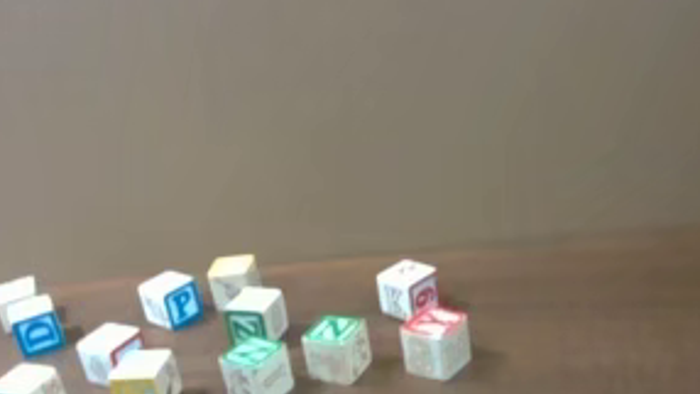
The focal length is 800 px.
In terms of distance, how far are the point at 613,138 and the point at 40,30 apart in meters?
0.44

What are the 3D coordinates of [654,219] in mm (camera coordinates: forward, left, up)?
(606, -237, -17)

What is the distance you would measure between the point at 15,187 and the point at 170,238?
133 mm

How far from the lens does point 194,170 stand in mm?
647

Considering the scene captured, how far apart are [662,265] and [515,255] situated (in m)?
0.11

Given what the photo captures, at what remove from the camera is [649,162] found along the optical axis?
0.59 meters

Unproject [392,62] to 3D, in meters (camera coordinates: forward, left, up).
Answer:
(0.595, -0.033, 0.098)

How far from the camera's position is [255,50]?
23.89 inches

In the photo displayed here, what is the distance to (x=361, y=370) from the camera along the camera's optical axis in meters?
0.47

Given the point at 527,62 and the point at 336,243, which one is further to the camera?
the point at 336,243

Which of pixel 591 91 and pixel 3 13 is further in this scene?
pixel 3 13

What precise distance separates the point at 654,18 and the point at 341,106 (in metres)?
0.23

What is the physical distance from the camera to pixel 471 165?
61.3 centimetres

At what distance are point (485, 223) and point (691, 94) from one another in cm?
17.8

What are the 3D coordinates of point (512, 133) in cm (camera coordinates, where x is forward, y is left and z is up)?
(60.0, -12.3, 4.7)

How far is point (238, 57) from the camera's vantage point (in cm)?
61.1

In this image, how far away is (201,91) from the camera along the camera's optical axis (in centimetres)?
62.4

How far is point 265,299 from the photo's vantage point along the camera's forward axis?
0.53 m

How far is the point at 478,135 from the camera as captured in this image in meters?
0.60

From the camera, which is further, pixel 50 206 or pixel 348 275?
pixel 50 206

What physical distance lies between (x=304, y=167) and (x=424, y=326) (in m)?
0.21

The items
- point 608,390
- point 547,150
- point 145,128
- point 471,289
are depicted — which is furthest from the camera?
point 145,128

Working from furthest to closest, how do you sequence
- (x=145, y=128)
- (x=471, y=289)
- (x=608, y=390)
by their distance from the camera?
(x=145, y=128) → (x=471, y=289) → (x=608, y=390)
